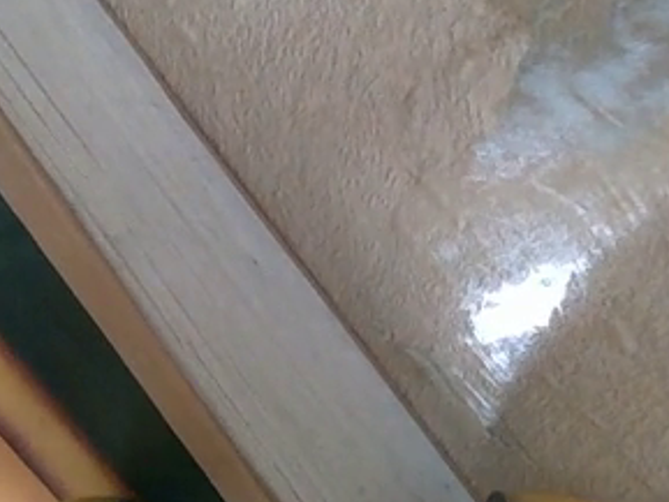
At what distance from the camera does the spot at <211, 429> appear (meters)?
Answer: 0.080
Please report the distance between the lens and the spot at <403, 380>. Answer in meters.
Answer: 0.094
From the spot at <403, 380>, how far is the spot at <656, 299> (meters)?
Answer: 0.026
